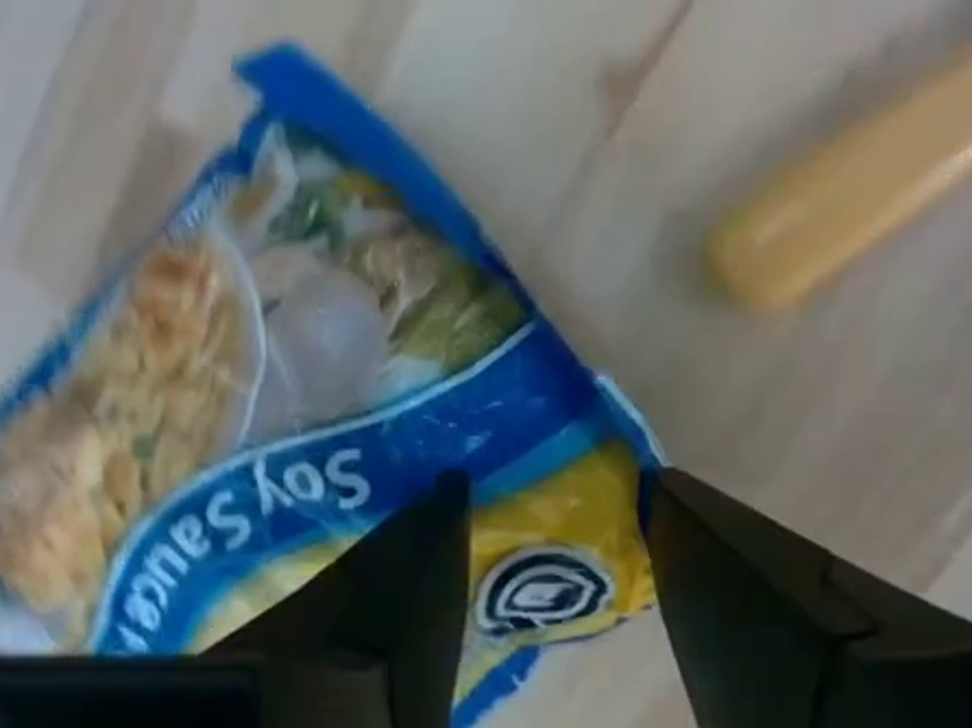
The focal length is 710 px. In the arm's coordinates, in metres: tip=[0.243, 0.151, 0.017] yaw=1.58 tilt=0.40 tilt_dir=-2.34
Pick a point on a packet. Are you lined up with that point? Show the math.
Packet: at (269, 437)
Spot straight below the gripper: (575, 508)
Offset right in the picture ~ -0.048 m
Offset up in the picture ~ 0.010 m
Picture right, in the arm's axes = (cos(yaw), sin(yaw)) = (cos(1.58), sin(1.58)) = (-0.009, 1.000)
Picture up, in the arm's axes = (-sin(yaw), cos(yaw)) = (-1.000, -0.009)
Move = offset right * picture right + offset up * picture up = -0.048 * (-0.009, 1.000) + 0.010 * (-1.000, -0.009) = (-0.010, -0.048) m
New position = tip + move = (0.243, 0.151) + (-0.010, -0.048) = (0.233, 0.103) m
Length of the move = sqrt((-0.010)**2 + (-0.048)**2) = 0.049 m
Lined up (within 0.02 m)? 0.049 >= 0.02, so no
